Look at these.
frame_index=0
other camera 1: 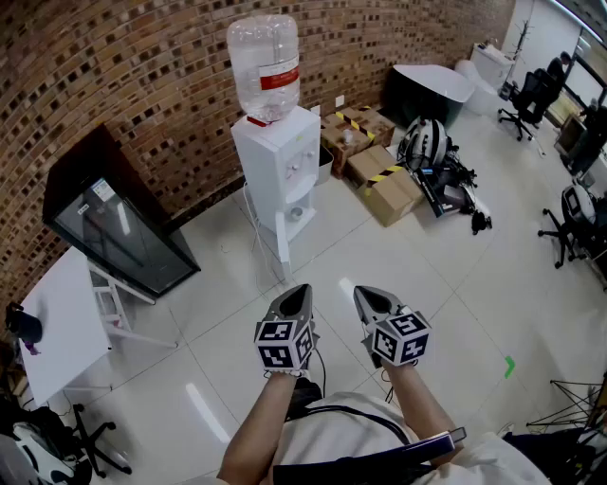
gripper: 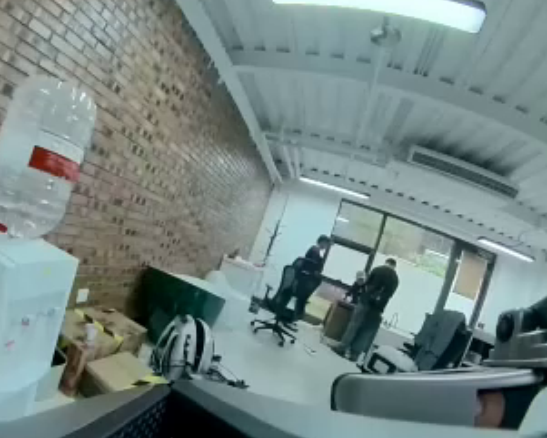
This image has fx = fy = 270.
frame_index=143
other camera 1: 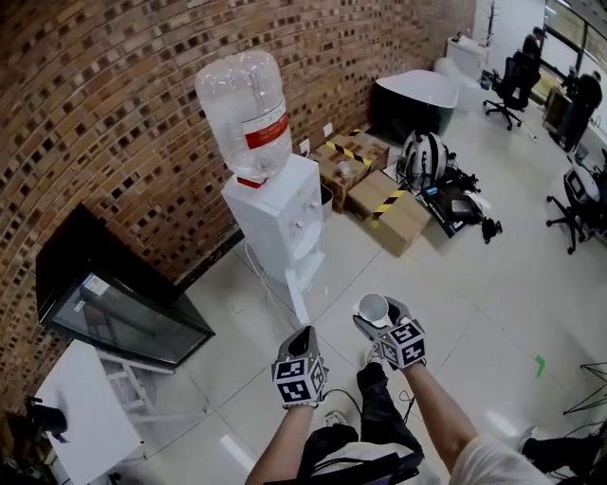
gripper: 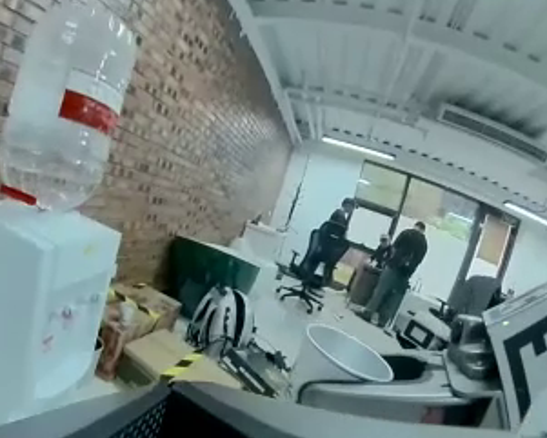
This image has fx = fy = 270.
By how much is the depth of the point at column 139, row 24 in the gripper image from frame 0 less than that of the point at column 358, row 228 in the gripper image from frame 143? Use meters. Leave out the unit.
4.22
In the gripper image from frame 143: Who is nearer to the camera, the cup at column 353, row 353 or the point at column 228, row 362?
cup at column 353, row 353
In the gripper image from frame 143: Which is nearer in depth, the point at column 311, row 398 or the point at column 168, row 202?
point at column 311, row 398
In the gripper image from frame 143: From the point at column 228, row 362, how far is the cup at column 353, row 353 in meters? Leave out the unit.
1.13
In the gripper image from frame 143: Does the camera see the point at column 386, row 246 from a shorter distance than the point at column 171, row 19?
No
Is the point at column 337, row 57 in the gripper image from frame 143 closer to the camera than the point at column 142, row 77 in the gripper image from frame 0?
No
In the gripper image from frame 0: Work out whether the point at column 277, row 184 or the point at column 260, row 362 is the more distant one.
point at column 277, row 184
